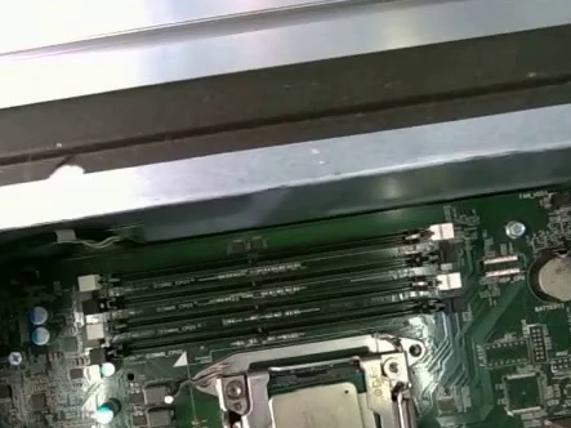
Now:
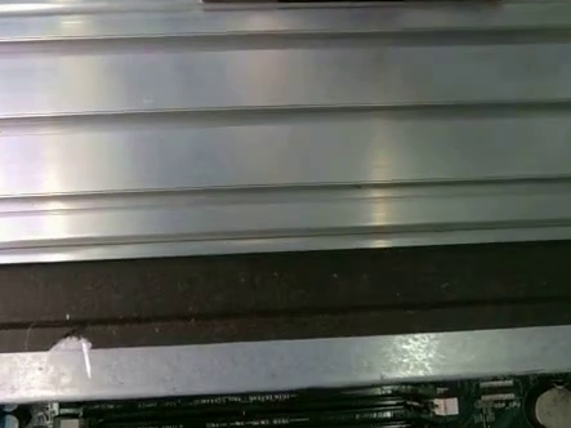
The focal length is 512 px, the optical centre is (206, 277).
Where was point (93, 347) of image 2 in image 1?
[84, 172]
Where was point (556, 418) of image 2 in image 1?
[560, 285]
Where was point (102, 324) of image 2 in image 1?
[90, 151]
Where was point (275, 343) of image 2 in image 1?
[241, 153]
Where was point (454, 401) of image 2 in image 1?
[457, 275]
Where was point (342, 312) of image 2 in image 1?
[298, 120]
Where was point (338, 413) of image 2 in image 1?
[347, 300]
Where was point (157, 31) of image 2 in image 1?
out of view
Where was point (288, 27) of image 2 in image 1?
out of view
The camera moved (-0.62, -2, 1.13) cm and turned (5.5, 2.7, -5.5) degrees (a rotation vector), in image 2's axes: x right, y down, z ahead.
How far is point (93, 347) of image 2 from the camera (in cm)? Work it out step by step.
Match in image 1: (84, 172)
Lens distortion: small
Without the rotation = (84, 172) rotated by (-5.5, -2.7, 5.5) degrees = (69, 209)
Shift in y = 209 − 347 = -138 px
Pixels from centre = 209 − 277 = -68 px
Depth = (focal length × move down − pixels from centre × move ahead) ÷ shift = (512 × (-2) − (-68) × 1.13) ÷ (-138) = (-1024 − (-76.84)) ÷ (-138) = -947.16 ÷ (-138) = 6.9 cm
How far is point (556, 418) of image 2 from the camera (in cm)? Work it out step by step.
Match in image 1: (560, 285)
Lens distortion: small
Without the rotation = (560, 285) rotated by (-5.5, -2.7, 5.5) degrees = (524, 365)
Shift in y = 365 − 418 = -53 px
Pixels from centre = 365 − 277 = 88 px
Depth = (focal length × move down − pixels from centre × move ahead) ÷ shift = (512 × (-2) − 88 × 1.13) ÷ (-53) = (-1024 − 99.44) ÷ (-53) = -1123.44 ÷ (-53) = 21.2 cm
